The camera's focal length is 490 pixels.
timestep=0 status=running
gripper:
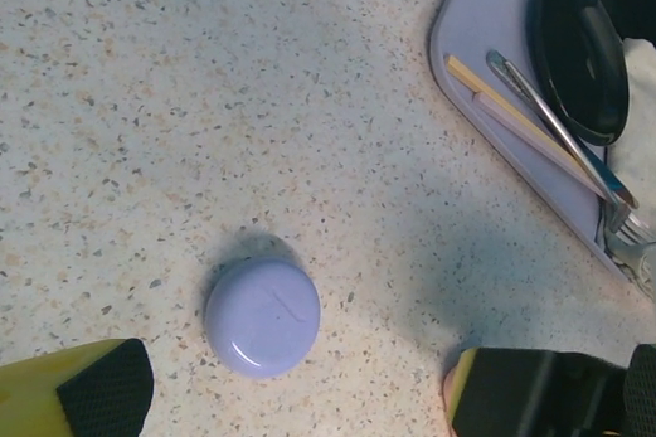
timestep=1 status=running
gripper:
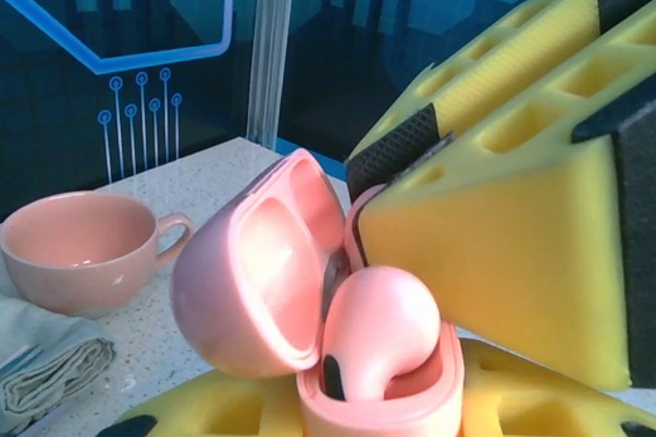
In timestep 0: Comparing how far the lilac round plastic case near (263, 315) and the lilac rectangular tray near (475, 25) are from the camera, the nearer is the lilac round plastic case.
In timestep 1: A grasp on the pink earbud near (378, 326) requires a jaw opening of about 14 millimeters.
